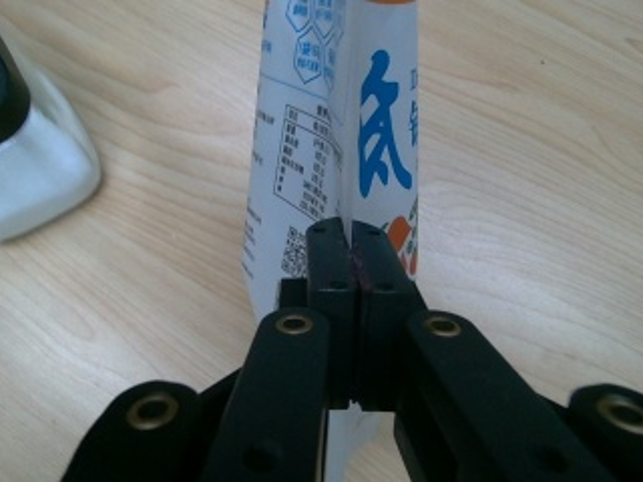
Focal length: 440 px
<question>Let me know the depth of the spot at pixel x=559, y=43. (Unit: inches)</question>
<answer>approximately 9.8 inches</answer>
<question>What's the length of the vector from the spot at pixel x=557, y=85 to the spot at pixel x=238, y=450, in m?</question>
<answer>approximately 0.261 metres</answer>
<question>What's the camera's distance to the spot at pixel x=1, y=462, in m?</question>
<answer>approximately 0.188 metres</answer>
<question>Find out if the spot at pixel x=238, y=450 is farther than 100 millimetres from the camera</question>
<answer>nope</answer>
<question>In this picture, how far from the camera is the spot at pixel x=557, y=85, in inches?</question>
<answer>approximately 9.5 inches</answer>
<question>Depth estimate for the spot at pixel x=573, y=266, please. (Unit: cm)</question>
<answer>approximately 21.7 centimetres</answer>
